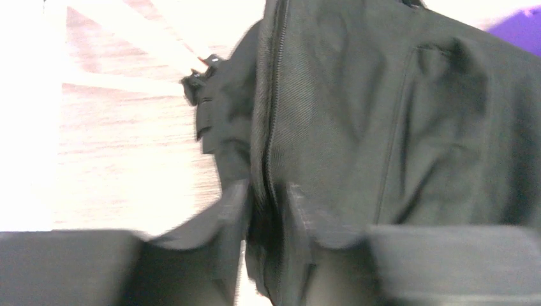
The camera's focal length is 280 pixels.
Query: What's the camera's distance to point (395, 47)?
Result: approx. 27.7 centimetres
Query: At what distance from the camera does point (98, 155) appear?
Result: approx. 41.0 centimetres
Query: Does point (357, 67) appear deeper in the image than point (99, 127)? Return a boolean.
Result: false
Query: Determine the distance from point (415, 212) to point (357, 67).
Result: approx. 14.4 centimetres
Query: At what distance from the camera does point (415, 212) appear?
Result: approx. 23.1 centimetres
Query: Tell me how far into the scene point (230, 252) sits, measured from the camera.
Result: approx. 9.2 centimetres
